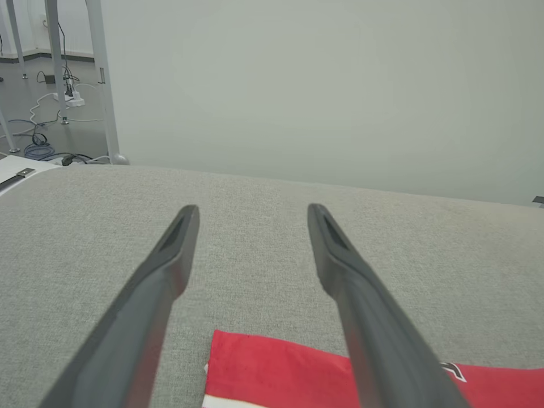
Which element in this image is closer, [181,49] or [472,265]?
[472,265]

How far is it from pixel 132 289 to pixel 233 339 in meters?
0.179

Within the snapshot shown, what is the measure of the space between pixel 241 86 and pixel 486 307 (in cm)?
54.8

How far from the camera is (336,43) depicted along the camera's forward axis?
0.553 meters

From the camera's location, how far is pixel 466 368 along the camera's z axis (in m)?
0.248

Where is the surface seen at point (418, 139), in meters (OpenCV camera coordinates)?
(0.347, -0.156, 0.687)

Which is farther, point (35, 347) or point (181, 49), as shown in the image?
point (181, 49)

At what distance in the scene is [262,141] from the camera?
2.211ft

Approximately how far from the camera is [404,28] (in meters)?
0.544

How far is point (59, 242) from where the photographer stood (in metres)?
0.278

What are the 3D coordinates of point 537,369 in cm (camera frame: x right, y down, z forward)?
(23.3, 14.6, 25.6)

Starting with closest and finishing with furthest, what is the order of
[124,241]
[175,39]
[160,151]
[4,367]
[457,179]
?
1. [4,367]
2. [124,241]
3. [175,39]
4. [160,151]
5. [457,179]

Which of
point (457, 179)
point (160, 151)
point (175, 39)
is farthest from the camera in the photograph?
point (457, 179)

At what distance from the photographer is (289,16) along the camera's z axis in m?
0.519

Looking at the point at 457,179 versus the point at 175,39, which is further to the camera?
the point at 457,179

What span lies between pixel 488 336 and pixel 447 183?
22.69 inches

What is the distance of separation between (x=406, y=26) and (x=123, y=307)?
673 mm

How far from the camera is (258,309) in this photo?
0.257 metres

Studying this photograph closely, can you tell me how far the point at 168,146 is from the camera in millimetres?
672

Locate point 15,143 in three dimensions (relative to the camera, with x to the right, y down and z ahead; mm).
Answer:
(-1102, -259, 1042)

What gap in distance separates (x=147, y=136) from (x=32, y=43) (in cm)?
251.8

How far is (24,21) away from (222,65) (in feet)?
8.538

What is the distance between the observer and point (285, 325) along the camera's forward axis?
250 mm
